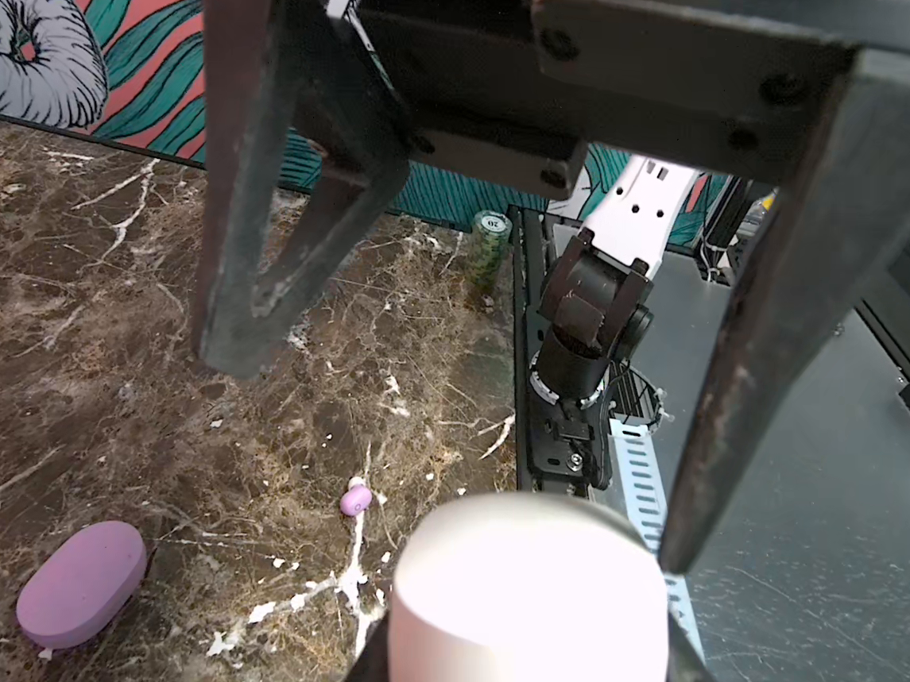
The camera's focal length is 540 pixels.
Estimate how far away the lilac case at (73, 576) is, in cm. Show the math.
Real size ~ 4.6 cm
Opposite edges: (52, 554), (113, 619)
Apparent size = sqrt((113 - 52)**2 + (619 - 554)**2) = 89 px
Depth = focal length * real size / apparent size = 540 * 4.6 / 89 = 27.9 cm
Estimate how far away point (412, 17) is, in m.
0.117
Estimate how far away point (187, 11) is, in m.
0.586
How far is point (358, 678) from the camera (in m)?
0.075
